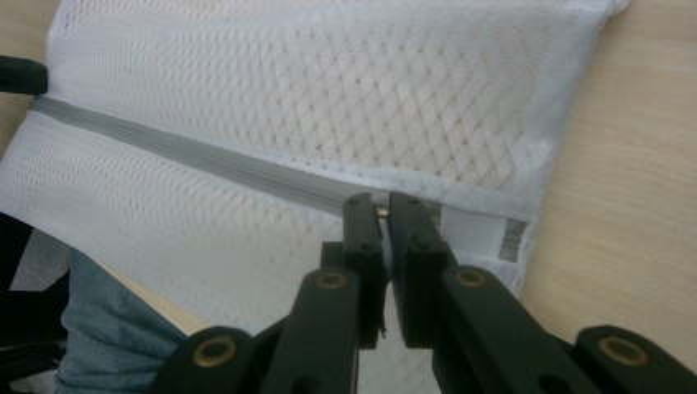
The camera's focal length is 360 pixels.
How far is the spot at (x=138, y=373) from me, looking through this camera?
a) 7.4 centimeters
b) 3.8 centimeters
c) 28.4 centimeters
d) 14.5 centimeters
c

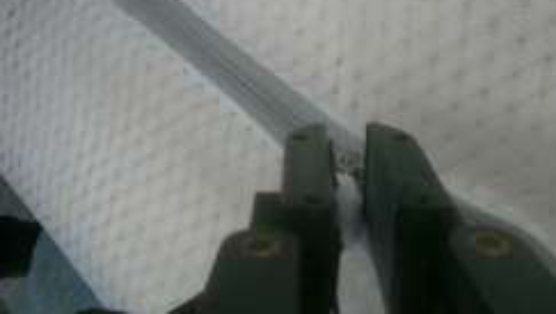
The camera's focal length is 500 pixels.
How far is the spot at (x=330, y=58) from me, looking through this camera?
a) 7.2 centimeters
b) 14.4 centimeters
b

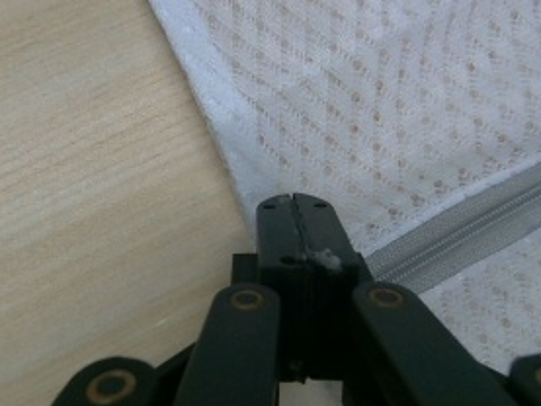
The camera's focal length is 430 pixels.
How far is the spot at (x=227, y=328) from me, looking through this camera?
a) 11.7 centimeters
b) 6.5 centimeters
b

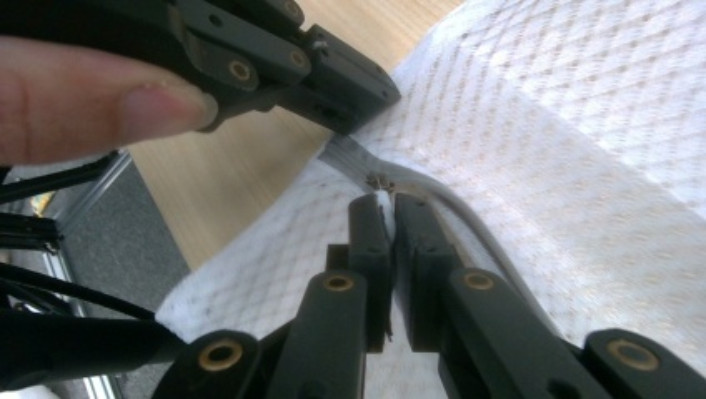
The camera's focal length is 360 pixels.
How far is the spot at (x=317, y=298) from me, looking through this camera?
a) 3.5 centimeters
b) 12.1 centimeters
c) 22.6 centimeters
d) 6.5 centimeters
d

